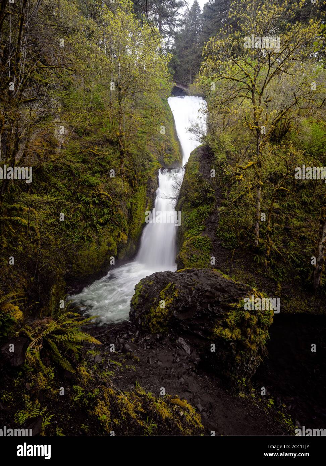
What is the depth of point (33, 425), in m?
2.04
